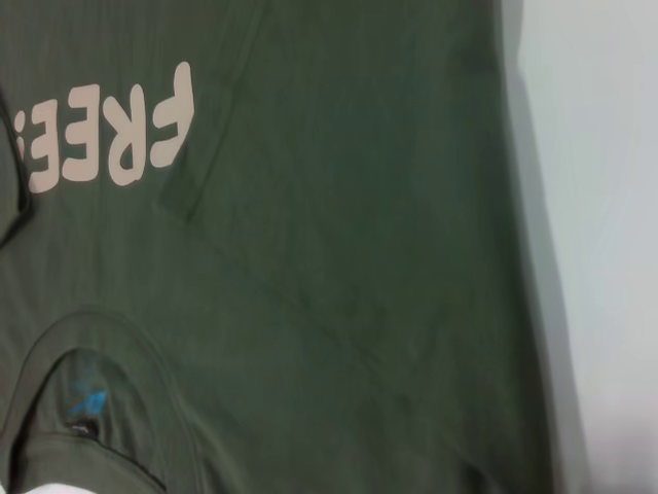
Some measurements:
**Question:** How distant is the point at 233,39 from the point at 345,276?
[A] 6.0 cm
[B] 12.3 cm
[C] 25.1 cm
**Answer:** [B] 12.3 cm

**Question:** How far away from the viewer does the point at 186,222 sit?
[A] 29.6 cm
[B] 58.3 cm
**Answer:** [A] 29.6 cm

**Question:** The point at 233,39 and the point at 46,63: which of them is farther from the lens?
[A] the point at 46,63
[B] the point at 233,39
**Answer:** [A] the point at 46,63

